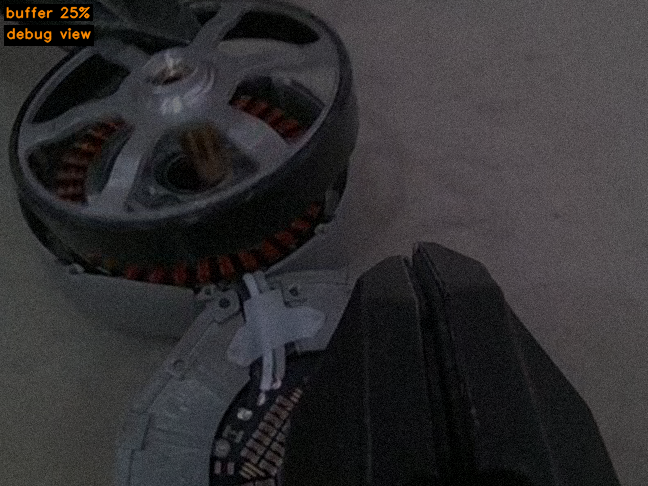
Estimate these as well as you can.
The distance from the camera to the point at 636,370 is 14.8 centimeters.
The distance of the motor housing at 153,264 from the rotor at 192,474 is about 4.2 centimeters.
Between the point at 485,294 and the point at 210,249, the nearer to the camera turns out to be the point at 485,294.
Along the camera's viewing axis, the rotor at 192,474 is 11.7 centimeters out.
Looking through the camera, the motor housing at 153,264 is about 13.2 centimeters away.
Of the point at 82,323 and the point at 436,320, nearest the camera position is the point at 436,320.
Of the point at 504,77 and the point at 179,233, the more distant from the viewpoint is the point at 504,77.
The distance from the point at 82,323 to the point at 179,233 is 5.7 centimeters.
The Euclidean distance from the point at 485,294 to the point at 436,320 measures 0.8 centimeters.
